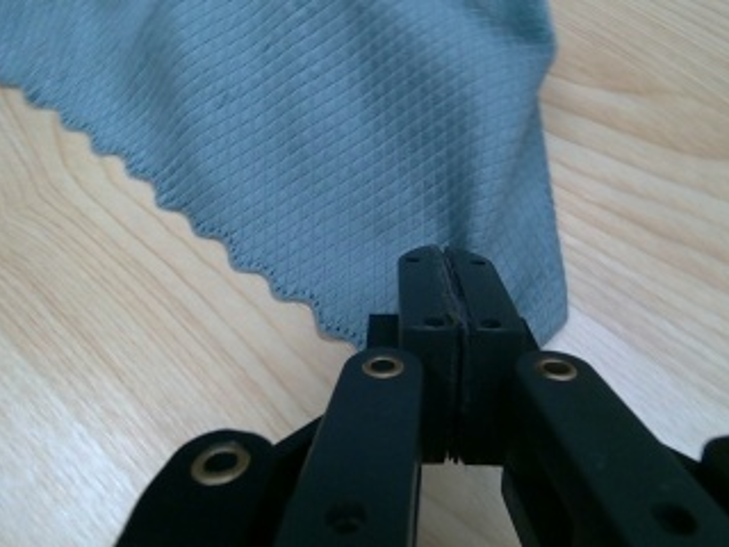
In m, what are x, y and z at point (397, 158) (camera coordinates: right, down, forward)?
(0.007, -0.025, 0.109)

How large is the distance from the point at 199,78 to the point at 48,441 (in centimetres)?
8.5

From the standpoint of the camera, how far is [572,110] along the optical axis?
0.144 meters

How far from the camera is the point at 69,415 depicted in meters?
0.108

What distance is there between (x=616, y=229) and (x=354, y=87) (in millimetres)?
76

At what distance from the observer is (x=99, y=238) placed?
12.8cm

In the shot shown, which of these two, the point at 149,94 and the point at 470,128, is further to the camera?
the point at 149,94

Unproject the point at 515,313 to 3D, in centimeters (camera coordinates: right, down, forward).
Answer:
(2.4, 0.6, 7.8)

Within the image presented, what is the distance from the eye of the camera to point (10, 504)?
101 mm

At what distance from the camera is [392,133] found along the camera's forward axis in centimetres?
10.9

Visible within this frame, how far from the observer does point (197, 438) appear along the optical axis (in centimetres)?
6.3

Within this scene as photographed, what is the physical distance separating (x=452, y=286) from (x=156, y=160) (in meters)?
0.079

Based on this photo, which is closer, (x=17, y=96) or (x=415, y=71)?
(x=415, y=71)

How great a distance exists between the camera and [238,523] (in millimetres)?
51

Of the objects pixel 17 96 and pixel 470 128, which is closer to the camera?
pixel 470 128

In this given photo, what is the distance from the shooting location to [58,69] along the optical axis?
5.69 inches

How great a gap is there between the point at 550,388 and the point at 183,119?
0.332ft

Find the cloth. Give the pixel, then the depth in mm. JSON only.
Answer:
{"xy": [354, 137], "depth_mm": 111}
